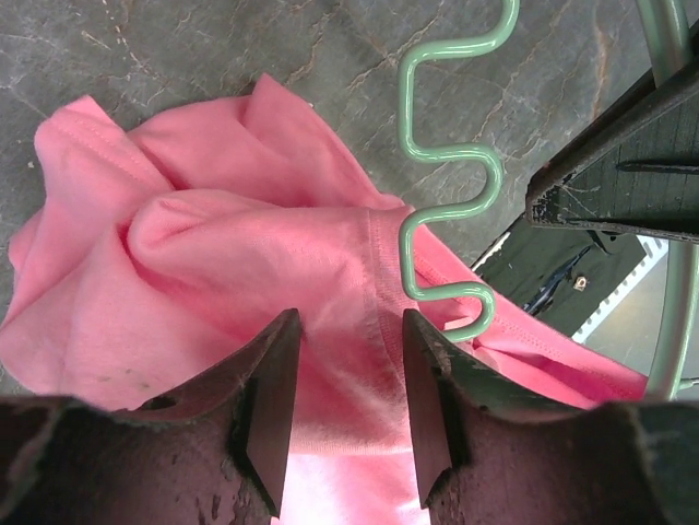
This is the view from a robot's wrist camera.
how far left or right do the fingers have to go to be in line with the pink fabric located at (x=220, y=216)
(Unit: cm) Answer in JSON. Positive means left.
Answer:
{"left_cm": 4.6}
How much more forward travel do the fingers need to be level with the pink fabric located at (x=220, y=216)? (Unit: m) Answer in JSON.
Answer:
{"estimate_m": 0.029}
